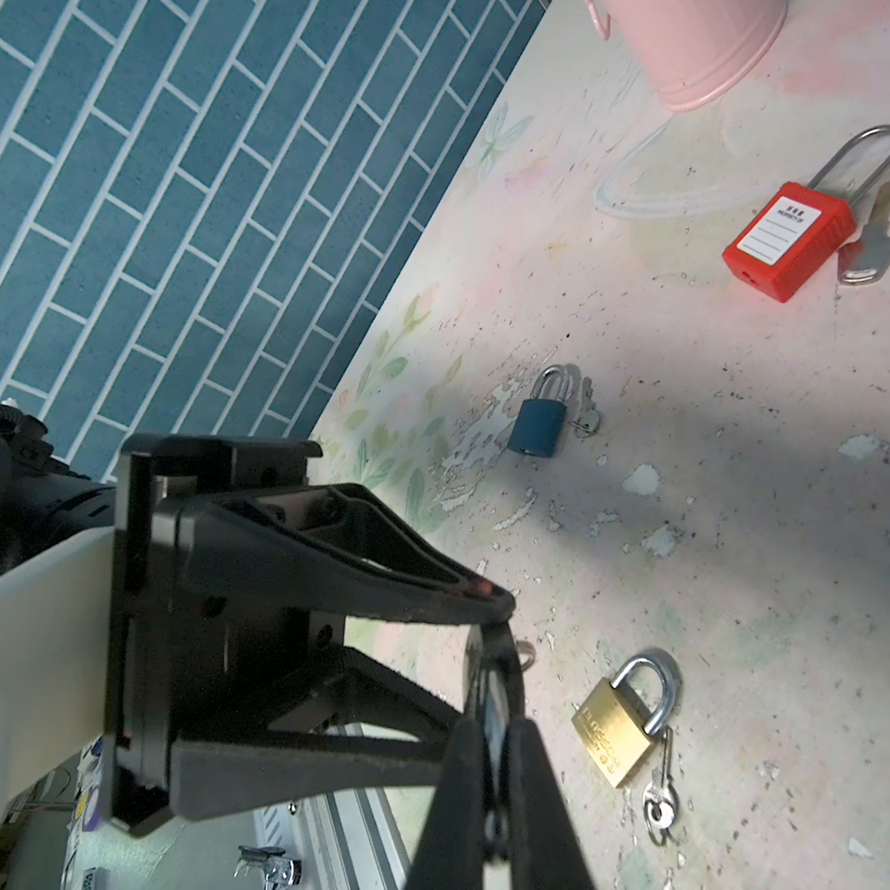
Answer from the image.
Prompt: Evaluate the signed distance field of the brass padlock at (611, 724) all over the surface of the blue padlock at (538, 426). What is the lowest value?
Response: Roughly 0.133 metres

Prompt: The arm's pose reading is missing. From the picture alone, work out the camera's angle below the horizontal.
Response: Roughly 33°

